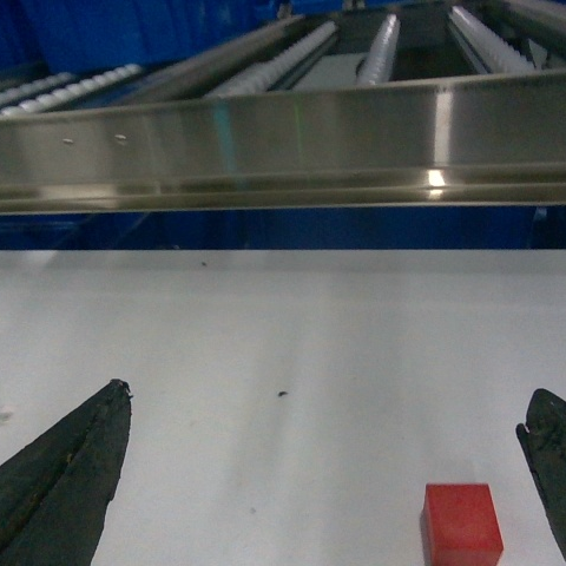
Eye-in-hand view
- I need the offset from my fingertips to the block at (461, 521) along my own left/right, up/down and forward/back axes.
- right by 0.081 meters, then down by 0.154 meters, then forward by 0.076 meters
